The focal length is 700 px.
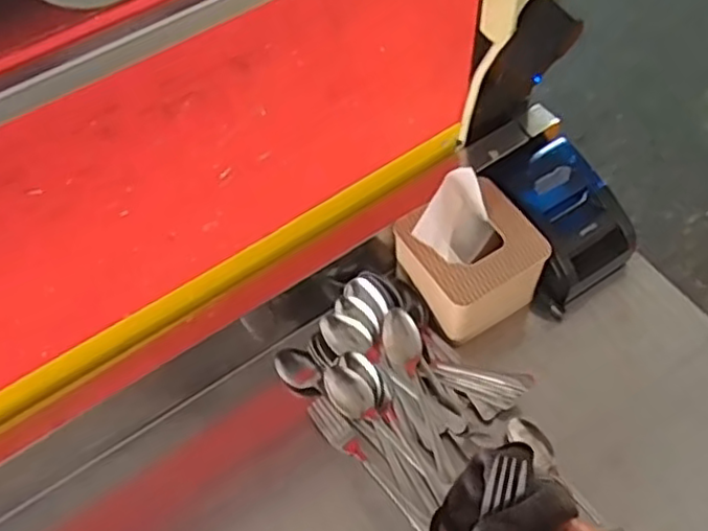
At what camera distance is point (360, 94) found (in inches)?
25.21

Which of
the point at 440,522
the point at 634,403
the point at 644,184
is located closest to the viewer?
the point at 440,522

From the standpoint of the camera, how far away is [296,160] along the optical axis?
2.146 ft

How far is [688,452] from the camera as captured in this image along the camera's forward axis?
73.0 cm

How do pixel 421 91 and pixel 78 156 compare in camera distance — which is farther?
pixel 421 91

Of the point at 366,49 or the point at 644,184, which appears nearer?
the point at 366,49

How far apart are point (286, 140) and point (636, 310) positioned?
443mm

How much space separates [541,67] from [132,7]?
356 mm

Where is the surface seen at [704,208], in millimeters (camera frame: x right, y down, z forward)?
(972, -158, 1878)

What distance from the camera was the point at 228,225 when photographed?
65.8cm

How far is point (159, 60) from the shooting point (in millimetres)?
487

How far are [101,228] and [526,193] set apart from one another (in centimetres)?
44.4

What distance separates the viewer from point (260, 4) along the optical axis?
50.4 centimetres

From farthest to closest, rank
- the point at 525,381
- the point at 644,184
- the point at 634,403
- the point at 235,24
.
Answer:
the point at 644,184 > the point at 634,403 > the point at 525,381 > the point at 235,24

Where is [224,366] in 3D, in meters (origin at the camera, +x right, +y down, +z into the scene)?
(-0.139, 0.109, 0.763)

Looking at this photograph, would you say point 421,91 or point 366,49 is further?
point 421,91

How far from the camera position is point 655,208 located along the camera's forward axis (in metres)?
1.902

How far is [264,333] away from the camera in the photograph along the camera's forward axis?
0.790 meters

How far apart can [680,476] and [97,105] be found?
666mm

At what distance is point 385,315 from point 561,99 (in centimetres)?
151.8

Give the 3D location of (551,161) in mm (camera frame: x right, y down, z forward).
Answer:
(226, -119, 785)

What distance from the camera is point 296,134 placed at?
0.630 metres

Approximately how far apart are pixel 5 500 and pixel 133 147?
0.403 m
